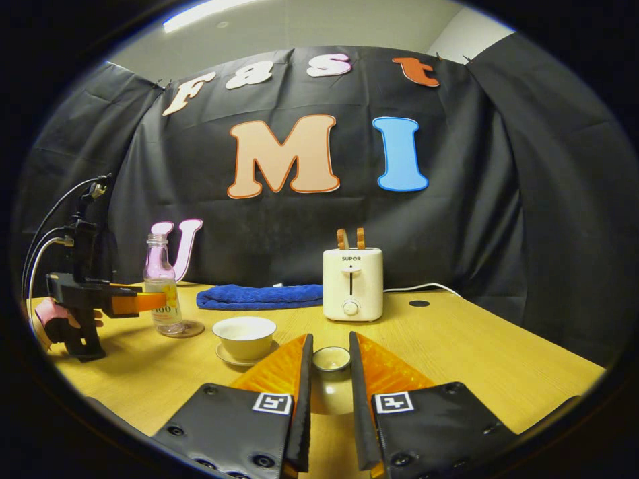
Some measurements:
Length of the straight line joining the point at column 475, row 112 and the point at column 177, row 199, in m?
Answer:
Close to 1.330 m.
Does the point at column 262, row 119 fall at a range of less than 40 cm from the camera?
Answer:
No.
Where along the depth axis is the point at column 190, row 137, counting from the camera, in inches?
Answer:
The camera is 31.1 in from the point at column 190, row 137.
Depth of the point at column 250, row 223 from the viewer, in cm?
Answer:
Close to 76.5 cm.
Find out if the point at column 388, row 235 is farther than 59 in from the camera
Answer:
No.
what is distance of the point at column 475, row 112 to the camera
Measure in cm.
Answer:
Somewhere near 54.5 cm.
